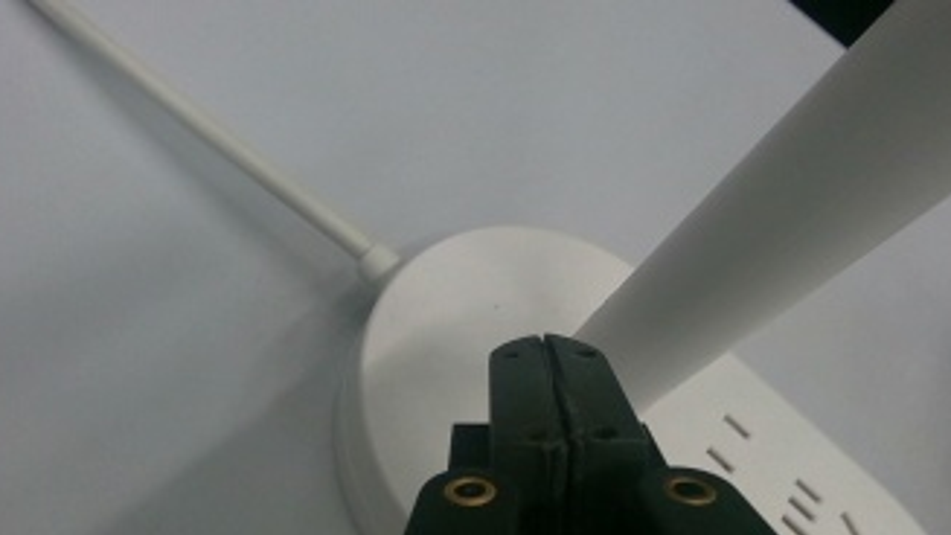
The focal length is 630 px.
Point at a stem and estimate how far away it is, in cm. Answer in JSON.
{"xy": [827, 187], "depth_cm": 7.9}
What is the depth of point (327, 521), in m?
0.140
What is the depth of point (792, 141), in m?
0.081
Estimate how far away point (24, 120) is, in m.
0.159
